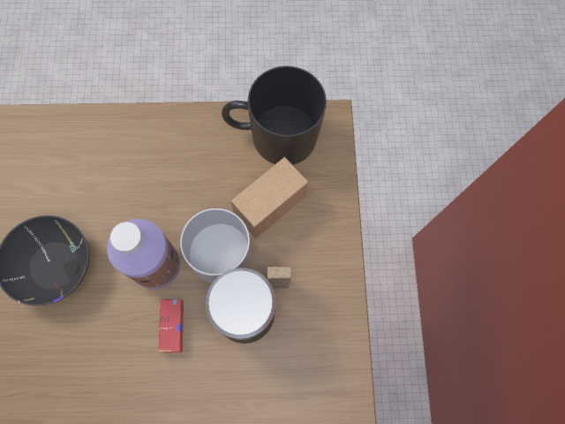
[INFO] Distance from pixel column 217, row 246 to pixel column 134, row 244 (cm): 15.9
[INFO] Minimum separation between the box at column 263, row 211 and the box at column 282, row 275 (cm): 5.4
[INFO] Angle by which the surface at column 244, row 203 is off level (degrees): 0
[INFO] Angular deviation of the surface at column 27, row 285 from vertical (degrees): 45
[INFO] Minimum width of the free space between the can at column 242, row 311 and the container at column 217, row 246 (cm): 0.6
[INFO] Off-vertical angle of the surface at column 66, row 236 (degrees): 43
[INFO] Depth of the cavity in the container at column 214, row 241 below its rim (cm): 6.1
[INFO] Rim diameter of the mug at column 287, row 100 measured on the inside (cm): 9.1
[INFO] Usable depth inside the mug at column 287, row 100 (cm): 9.3
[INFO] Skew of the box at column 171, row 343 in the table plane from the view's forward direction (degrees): 7
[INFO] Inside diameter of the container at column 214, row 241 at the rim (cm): 7.7
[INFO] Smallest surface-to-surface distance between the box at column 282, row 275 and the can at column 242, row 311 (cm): 0.4
